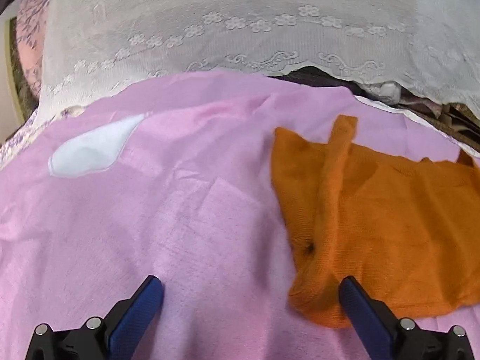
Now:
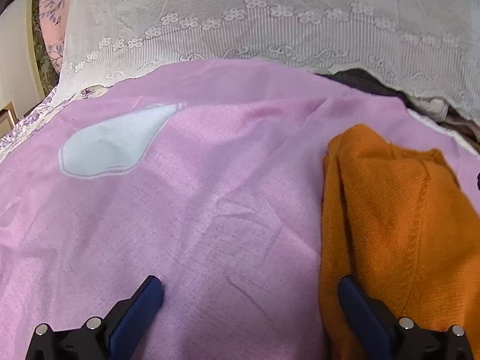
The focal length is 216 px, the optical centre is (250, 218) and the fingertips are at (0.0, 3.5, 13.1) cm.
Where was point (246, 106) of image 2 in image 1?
[200, 107]
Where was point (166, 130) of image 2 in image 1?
[136, 133]
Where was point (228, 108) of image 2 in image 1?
[185, 111]
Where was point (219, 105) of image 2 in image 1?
[179, 110]
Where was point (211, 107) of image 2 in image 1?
[173, 112]
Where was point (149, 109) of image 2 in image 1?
[122, 119]
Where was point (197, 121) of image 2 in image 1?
[161, 124]
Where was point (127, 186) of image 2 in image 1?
[107, 178]
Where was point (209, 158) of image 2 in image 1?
[170, 149]
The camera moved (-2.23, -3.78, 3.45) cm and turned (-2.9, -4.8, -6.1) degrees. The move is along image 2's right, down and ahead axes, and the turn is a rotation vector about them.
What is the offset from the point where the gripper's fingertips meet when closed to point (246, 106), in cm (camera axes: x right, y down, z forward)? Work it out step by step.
Match in image 1: (200, 107)
Lens distortion: too large to triangulate
Depth by eye ≈ 19.2 cm
Right of the camera ≈ -0.3 cm
Down from the camera ≈ -11.1 cm
From the fingertips = (right, down, depth) - fingertips = (-0.3, -11.1, 19.2) - (0.0, 3.5, 13.1) = (-0.3, -14.6, 6.1) cm
Would the fingertips close on that exact spot? no
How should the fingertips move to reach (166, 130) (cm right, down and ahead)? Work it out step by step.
Match in image 1: (136, 133)
Lens distortion: too large to triangulate
Depth by eye ≈ 17.9 cm
Right of the camera ≈ -7.9 cm
Down from the camera ≈ -8.2 cm
From the fingertips = (right, down, depth) - fingertips = (-7.9, -8.2, 17.9) - (0.0, 3.5, 13.1) = (-7.9, -11.7, 4.8) cm
Would the fingertips close on that exact spot? no
